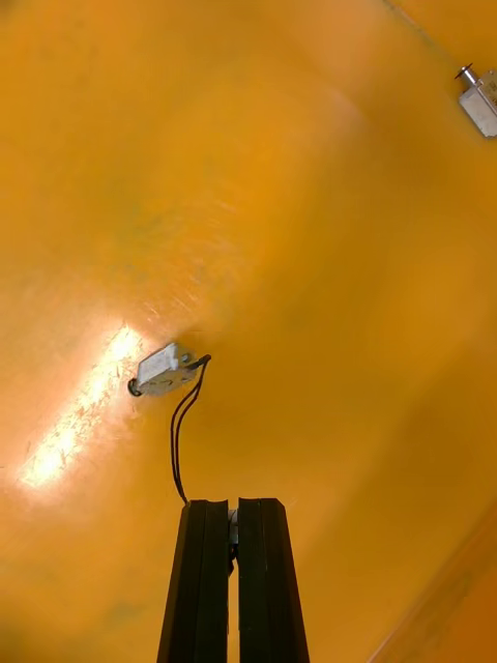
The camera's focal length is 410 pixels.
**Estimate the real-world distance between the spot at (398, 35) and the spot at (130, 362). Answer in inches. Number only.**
6

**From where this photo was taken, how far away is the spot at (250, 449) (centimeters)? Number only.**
16

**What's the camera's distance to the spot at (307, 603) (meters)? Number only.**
0.17

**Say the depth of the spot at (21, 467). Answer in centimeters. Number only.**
15

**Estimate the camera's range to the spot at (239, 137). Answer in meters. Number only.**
0.15

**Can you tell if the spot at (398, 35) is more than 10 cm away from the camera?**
Yes

